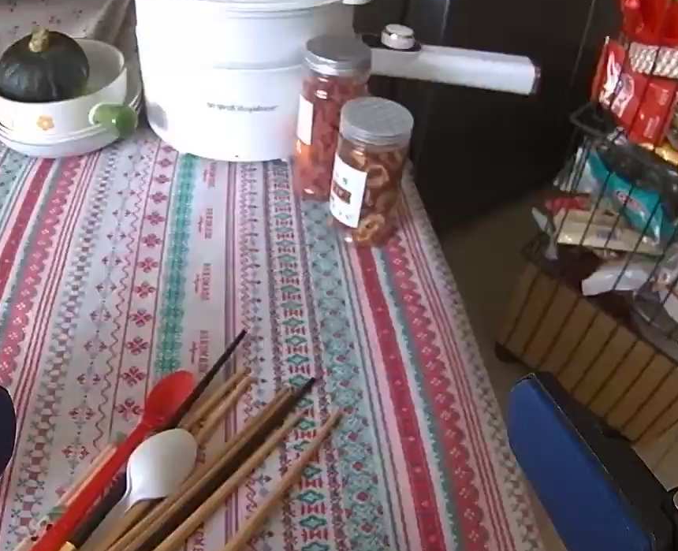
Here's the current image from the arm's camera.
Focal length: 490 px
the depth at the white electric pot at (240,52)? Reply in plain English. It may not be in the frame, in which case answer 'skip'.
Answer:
Judging by eye, the white electric pot at (240,52) is 48 cm from the camera.
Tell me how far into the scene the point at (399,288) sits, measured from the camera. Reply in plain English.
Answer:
From where the picture was taken, the point at (399,288) is about 49 cm away.
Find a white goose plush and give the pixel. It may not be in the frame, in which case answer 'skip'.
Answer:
skip
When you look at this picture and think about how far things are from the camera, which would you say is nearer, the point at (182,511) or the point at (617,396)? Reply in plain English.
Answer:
For the point at (182,511) versus the point at (617,396), closer to the camera is the point at (182,511).
